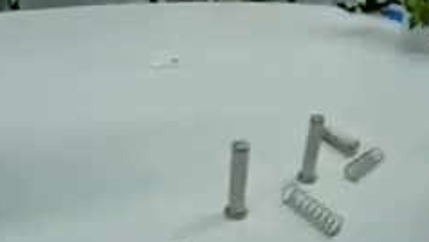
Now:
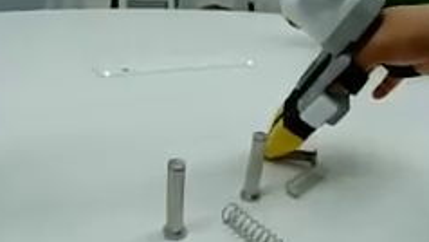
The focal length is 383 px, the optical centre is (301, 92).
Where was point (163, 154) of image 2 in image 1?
[222, 138]
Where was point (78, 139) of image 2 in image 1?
[134, 128]
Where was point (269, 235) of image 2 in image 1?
[329, 214]
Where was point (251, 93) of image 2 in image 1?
[300, 81]
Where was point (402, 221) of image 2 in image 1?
out of view
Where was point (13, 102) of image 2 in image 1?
[65, 93]
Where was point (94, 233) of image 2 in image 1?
[157, 216]
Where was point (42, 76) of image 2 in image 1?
[92, 69]
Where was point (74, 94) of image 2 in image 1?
[126, 85]
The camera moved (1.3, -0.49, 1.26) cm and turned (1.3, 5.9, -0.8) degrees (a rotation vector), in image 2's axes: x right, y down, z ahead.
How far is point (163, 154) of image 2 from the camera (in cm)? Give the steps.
Match in image 1: (222, 138)
Lens distortion: too large to triangulate
Depth by eye ≈ 34.6 cm
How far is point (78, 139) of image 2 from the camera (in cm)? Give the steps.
Match in image 1: (134, 128)
Lens distortion: too large to triangulate
Depth by eye ≈ 33.0 cm
